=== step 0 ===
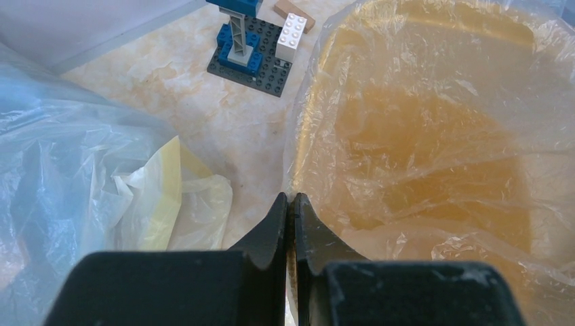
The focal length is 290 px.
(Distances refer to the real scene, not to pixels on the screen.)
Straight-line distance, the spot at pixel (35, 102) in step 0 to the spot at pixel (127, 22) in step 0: 30.3 cm.
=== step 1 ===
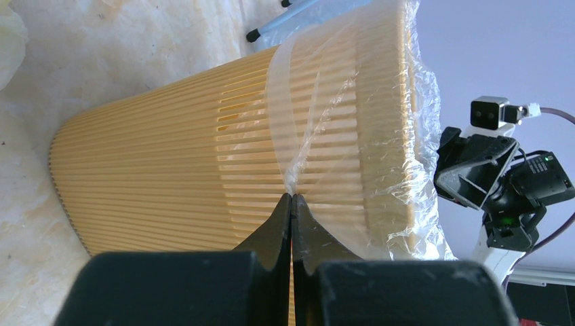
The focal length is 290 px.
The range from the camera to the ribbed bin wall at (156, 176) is 19.8 cm.
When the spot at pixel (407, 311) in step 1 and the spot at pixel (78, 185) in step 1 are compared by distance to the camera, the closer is the spot at pixel (407, 311) in step 1.
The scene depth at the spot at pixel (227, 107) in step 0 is 47.3 cm.
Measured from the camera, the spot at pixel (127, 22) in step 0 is 48.4 cm away.
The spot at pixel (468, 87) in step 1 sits 73.3 cm from the camera.
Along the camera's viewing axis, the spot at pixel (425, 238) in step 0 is 24.1 cm out.
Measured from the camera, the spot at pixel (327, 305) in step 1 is 3.1 cm away.
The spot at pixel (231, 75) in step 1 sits 17.6 cm from the camera.
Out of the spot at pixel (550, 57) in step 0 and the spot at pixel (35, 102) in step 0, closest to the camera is the spot at pixel (550, 57) in step 0.
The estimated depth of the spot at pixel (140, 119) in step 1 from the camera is 20.7 cm.
